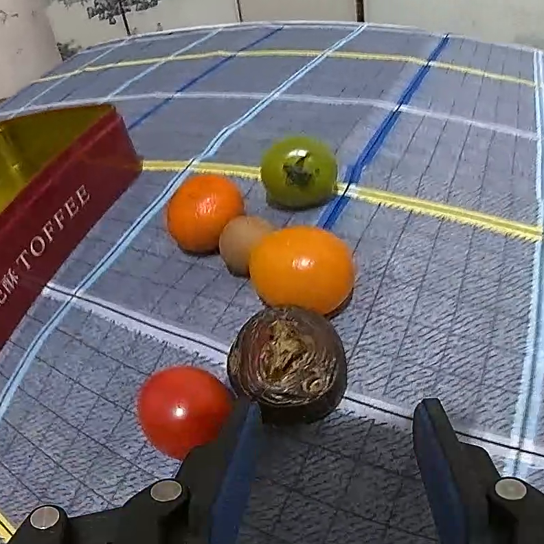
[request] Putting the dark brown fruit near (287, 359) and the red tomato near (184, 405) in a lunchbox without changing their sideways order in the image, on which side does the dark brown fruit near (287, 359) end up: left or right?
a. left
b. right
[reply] b.
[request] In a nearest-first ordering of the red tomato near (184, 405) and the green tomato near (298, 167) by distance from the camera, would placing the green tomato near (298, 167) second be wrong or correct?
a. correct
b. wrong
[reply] a.
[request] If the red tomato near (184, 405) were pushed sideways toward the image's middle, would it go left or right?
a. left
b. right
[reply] b.
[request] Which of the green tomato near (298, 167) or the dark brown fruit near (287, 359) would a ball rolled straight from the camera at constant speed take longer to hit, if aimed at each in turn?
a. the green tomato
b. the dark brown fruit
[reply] a.
